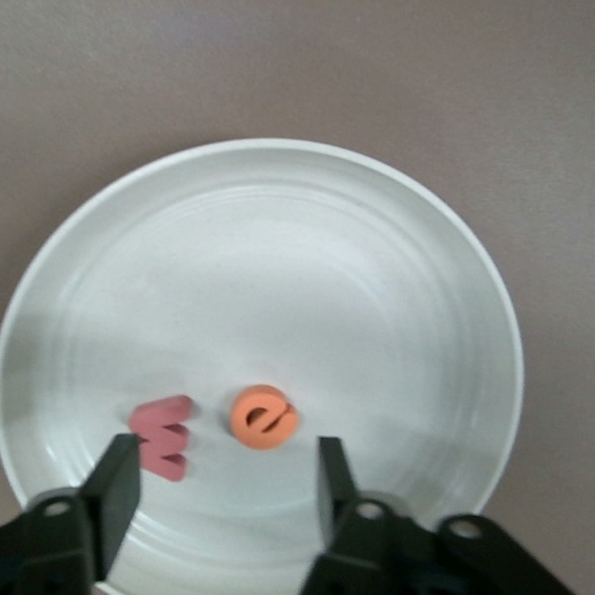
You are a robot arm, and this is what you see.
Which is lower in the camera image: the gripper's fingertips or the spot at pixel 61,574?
the spot at pixel 61,574
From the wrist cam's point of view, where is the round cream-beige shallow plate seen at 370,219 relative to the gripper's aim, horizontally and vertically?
right: 50mm, up: 76mm
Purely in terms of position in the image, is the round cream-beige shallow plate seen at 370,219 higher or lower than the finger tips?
higher
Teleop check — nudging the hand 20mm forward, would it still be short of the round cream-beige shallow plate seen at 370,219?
yep
